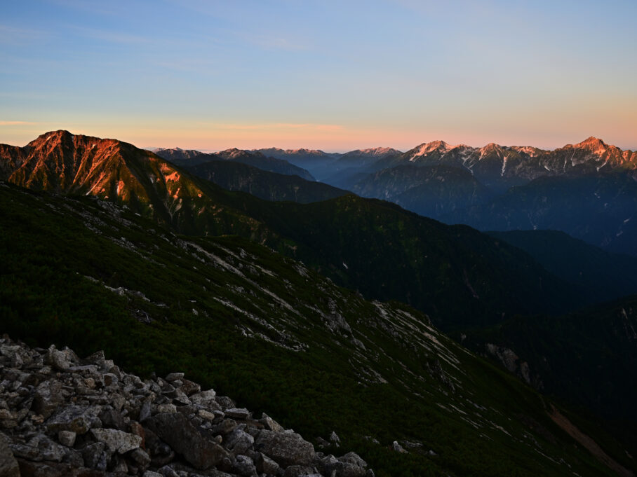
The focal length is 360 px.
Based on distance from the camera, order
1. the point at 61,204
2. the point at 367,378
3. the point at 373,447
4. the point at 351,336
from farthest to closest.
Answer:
1. the point at 351,336
2. the point at 61,204
3. the point at 367,378
4. the point at 373,447

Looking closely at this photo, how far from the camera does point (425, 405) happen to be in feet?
176

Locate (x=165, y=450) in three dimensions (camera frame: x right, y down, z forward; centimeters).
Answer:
(-534, 742, 1272)

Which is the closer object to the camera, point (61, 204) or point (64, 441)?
point (64, 441)

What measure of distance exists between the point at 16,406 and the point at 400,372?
68.5 metres

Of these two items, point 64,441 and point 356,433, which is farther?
point 356,433

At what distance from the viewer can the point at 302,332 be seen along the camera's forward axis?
57.0 meters

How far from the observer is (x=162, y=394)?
53.9 feet

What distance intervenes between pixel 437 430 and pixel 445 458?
7.85m

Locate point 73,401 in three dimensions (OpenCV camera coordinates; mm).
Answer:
(-8569, 5705, 12738)

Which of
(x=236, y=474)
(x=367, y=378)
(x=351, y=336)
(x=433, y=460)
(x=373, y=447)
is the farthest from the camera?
(x=351, y=336)

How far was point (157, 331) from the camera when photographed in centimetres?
2565

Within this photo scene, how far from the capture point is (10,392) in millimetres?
11806

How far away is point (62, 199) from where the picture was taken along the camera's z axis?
66.7 m

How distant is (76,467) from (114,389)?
4.38 m

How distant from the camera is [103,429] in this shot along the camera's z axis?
37.8 ft

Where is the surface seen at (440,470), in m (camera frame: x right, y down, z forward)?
(8.39, 15.99, 24.96)

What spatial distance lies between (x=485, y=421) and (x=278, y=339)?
55.3 m

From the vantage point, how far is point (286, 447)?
51.2 ft

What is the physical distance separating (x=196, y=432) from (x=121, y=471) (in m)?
2.71

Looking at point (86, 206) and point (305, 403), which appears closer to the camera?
point (305, 403)

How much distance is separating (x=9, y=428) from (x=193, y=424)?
574 cm

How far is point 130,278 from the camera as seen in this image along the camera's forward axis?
35742 millimetres
